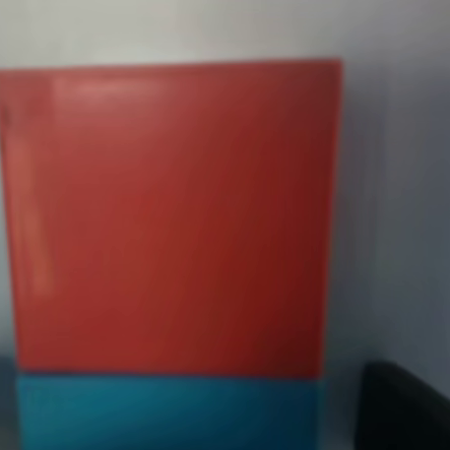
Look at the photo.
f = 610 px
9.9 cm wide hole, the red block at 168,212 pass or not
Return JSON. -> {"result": true}
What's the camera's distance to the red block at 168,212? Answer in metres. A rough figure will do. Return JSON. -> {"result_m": 0.09}
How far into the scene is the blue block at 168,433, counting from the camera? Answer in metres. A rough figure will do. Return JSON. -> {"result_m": 0.10}
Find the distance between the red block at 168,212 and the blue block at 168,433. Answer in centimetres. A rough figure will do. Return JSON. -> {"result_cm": 4}
